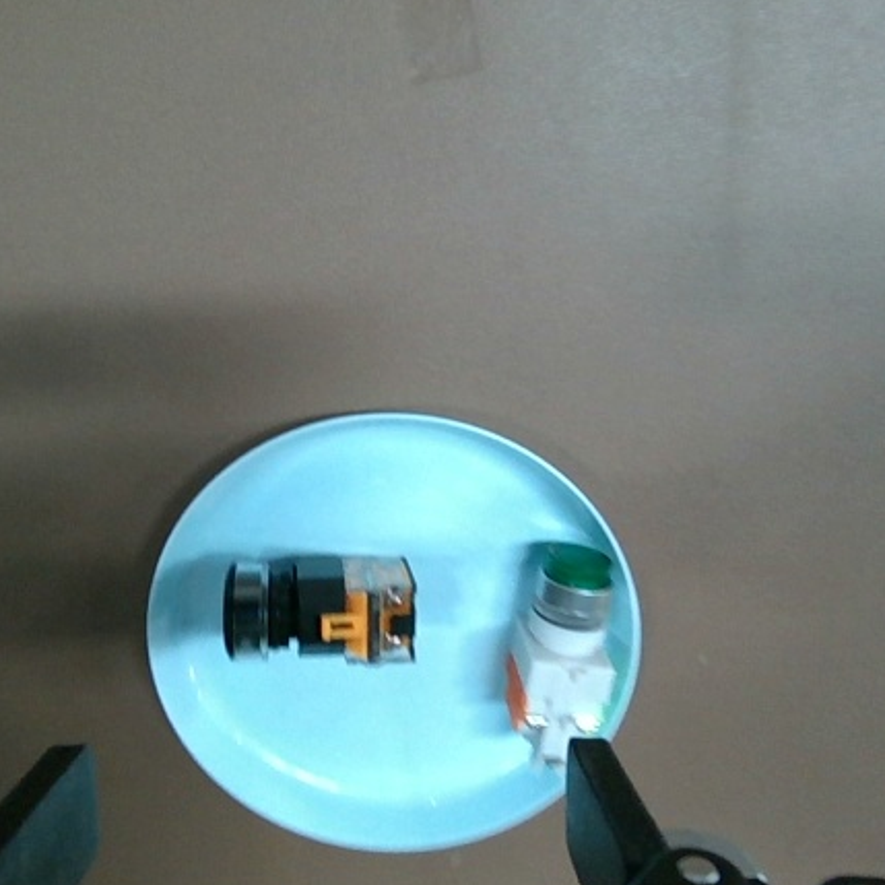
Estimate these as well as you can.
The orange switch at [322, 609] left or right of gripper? left
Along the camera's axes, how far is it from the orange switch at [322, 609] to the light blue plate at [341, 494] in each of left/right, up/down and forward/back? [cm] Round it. right by 1 centimetre, up by 4 centimetres, forward by 2 centimetres
